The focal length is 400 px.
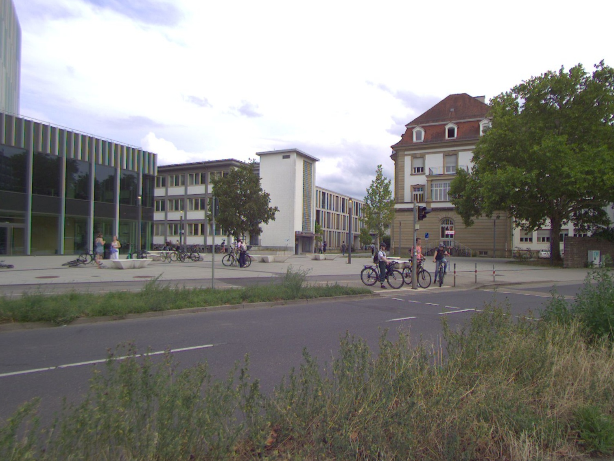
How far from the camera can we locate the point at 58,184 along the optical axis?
33.7m

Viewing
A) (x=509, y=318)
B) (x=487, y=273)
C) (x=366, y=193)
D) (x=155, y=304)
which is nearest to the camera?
(x=509, y=318)

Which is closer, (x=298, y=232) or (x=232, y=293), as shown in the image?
(x=232, y=293)

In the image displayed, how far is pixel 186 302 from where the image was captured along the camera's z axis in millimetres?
9827

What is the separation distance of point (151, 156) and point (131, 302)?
3619cm

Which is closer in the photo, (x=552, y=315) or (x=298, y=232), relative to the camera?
(x=552, y=315)

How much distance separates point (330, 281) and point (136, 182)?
3124cm

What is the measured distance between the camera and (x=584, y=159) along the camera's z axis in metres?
28.4

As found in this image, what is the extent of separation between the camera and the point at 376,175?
41938 mm

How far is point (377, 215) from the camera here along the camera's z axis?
42.3 meters

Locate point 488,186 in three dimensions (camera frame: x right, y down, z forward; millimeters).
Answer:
(14410, -3314, 31262)

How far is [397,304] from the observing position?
1030cm

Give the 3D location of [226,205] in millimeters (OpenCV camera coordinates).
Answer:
(-4418, -1340, 22192)

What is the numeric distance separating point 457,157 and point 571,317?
52.7 m

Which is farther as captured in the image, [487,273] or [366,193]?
[366,193]

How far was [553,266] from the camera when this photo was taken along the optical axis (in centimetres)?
2743

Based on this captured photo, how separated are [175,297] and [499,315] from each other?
24.7 ft

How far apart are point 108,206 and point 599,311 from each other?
39729 millimetres

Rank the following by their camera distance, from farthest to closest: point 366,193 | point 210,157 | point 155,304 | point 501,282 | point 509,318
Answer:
1. point 210,157
2. point 366,193
3. point 501,282
4. point 155,304
5. point 509,318

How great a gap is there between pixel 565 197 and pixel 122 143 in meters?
40.5

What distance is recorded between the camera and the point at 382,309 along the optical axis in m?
9.54

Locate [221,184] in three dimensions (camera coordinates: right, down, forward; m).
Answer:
(-4.65, -2.40, 22.16)

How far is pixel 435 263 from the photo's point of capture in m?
16.9
